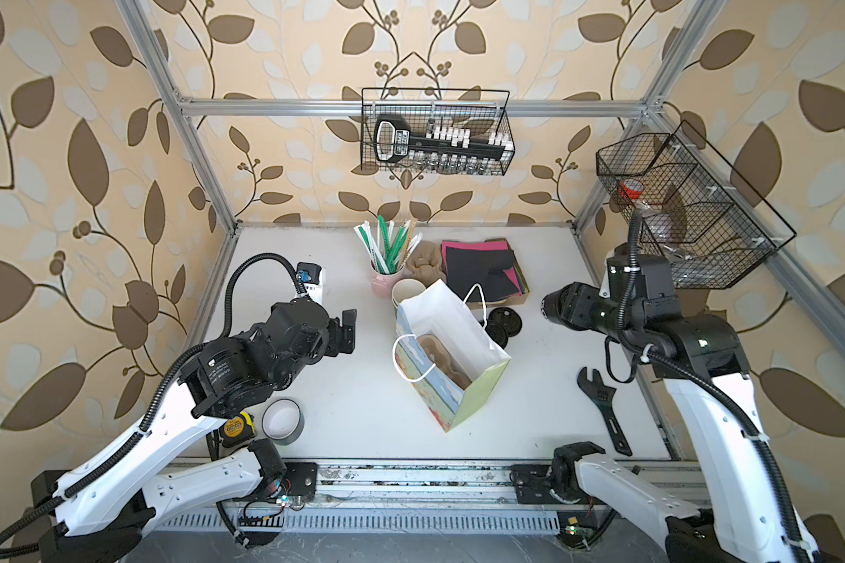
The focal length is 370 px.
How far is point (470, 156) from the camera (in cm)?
87.3
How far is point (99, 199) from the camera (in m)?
0.712
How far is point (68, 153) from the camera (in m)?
0.638
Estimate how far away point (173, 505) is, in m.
0.502
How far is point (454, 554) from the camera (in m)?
0.685
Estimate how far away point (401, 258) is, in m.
0.988
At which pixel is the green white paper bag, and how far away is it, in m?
(454, 361), 0.876 m
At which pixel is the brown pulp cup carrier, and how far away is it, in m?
(438, 353), 0.905 m
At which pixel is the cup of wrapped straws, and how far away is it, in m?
(387, 247), 0.991 m
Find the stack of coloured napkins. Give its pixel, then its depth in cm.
(476, 271), 101.9 cm
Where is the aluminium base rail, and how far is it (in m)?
(305, 483), 0.750 m
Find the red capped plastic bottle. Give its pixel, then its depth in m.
(631, 188), 0.889 m
